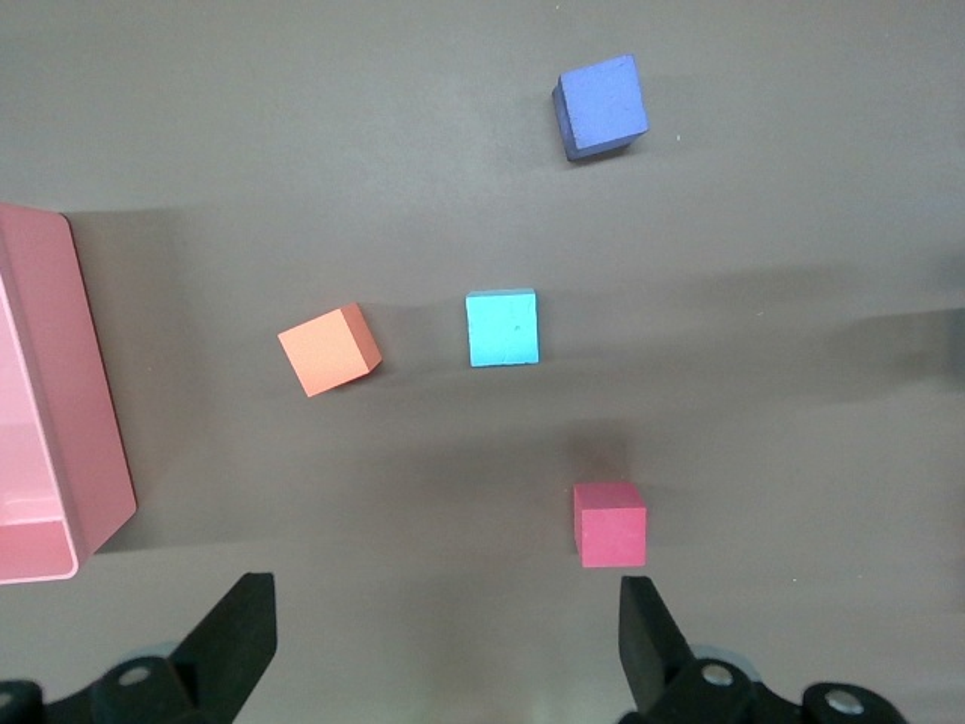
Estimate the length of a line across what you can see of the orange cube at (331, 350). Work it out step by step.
Actual size ≈ 5.9 cm
Opposite edges: (317, 318), (345, 382)
Size in the image = √((345 − 317)² + (382 − 318)²) = 70 px
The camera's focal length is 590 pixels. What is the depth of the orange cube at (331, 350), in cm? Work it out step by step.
Depth = focal length × actual size / size in the image = 590 × 5.9 / 70 = 49.7 cm
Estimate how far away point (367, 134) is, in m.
0.518
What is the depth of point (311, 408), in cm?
57.4
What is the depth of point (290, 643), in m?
0.631
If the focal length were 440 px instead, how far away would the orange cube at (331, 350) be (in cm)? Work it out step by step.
Depth = focal length × actual size / size in the image = 440 × 5.9 / 70 = 37.1 cm
